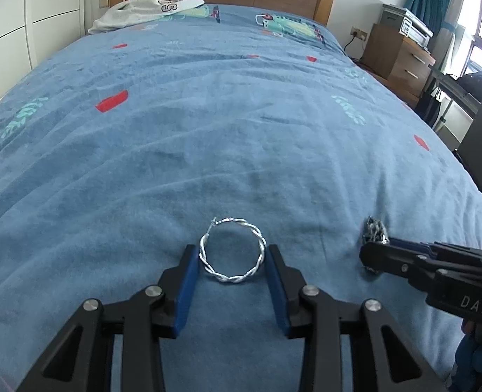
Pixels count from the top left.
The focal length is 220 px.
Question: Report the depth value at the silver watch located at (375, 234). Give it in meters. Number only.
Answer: 0.143

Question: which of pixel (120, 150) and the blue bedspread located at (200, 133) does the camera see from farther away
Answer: blue bedspread located at (200, 133)

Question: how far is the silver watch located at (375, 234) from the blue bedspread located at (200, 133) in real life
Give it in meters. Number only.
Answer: 0.169

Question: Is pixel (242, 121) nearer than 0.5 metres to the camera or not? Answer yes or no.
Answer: yes

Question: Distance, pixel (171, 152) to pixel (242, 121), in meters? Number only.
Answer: 0.081

